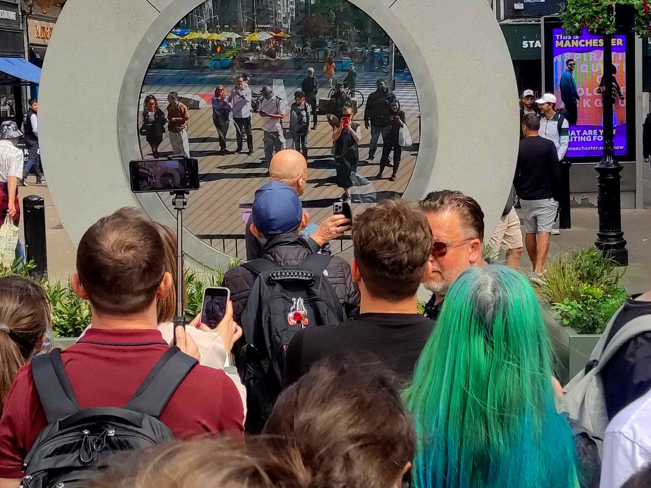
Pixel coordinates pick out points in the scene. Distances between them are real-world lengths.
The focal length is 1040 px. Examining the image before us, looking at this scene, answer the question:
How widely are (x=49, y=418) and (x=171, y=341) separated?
0.83 metres

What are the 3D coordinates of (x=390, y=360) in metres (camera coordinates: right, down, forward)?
(0.19, 0.35, 3.10)

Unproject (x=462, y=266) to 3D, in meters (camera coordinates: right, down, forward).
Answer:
(0.53, 0.09, 4.13)

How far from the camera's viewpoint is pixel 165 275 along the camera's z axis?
3.04 meters

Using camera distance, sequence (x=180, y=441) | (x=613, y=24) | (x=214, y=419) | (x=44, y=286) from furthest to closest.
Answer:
(x=613, y=24)
(x=44, y=286)
(x=214, y=419)
(x=180, y=441)

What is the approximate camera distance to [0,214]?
10.4 m

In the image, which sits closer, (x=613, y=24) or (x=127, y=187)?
(x=127, y=187)

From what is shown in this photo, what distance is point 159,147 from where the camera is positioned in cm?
753

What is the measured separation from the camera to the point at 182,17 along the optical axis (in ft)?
23.9

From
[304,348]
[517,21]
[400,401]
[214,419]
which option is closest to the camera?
[400,401]

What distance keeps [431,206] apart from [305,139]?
3.42 meters

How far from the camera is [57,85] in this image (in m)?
7.36

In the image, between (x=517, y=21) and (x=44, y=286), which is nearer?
(x=44, y=286)

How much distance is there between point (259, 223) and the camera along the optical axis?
14.7 ft

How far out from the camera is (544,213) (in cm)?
1084

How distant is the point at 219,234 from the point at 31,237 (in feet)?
12.2

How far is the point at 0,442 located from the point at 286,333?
1407mm

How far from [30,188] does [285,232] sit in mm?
18144

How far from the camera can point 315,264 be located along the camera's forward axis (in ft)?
13.7

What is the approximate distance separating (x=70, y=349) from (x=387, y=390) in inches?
40.8

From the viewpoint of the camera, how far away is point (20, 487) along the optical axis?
2340 mm

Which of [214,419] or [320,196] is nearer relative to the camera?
[214,419]

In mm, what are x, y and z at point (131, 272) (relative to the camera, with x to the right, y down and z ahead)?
(-518, 76, 2771)
